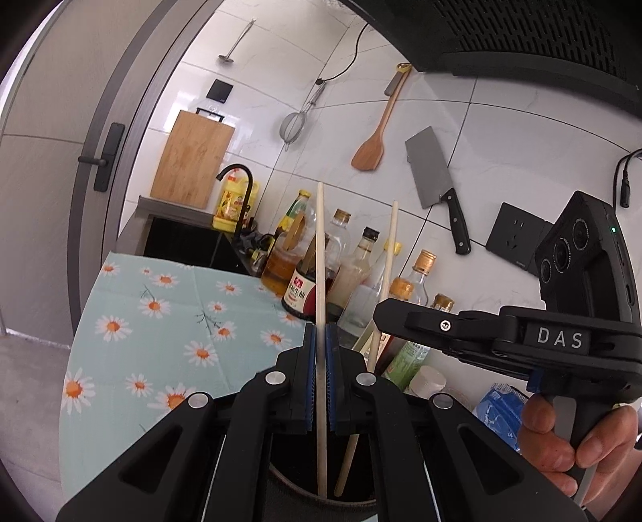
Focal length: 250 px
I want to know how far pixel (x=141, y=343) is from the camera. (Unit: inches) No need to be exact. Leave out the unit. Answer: 11
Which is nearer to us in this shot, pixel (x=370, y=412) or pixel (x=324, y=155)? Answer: pixel (x=370, y=412)
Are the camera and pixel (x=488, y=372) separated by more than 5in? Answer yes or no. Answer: yes
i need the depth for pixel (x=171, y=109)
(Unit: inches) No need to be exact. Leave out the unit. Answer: 27
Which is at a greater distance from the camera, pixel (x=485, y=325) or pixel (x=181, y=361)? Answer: pixel (x=181, y=361)
